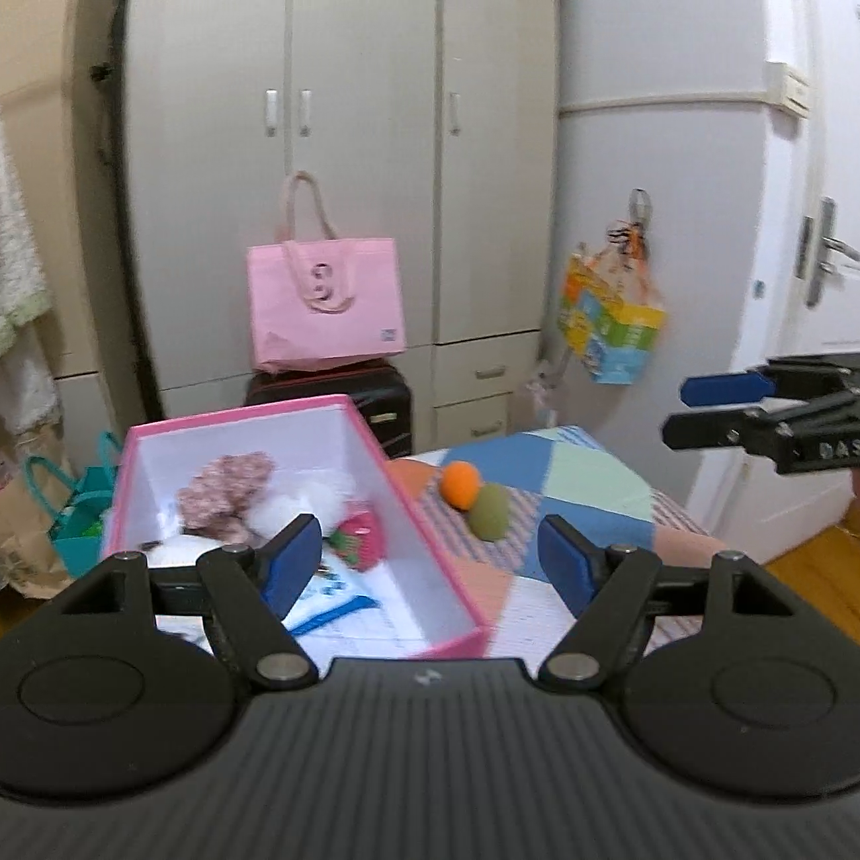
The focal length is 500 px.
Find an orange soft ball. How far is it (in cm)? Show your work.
Pixel: (460, 484)
Endpoints: (449, 505), (467, 463)
Size in the image = √((467 - 449)² + (505 - 463)²) = 46 px
Actual size ≈ 4.6 cm
Depth = focal length × actual size / size in the image = 500 × 4.6 / 46 = 50.0 cm
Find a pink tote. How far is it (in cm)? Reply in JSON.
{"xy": [327, 303], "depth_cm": 99.3}
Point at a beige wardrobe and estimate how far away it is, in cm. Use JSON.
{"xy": [353, 167], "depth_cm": 99.5}
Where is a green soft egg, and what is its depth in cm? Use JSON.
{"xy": [489, 511], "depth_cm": 44.2}
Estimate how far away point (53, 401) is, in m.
0.984
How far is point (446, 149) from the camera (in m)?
1.057
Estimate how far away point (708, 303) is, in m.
0.829
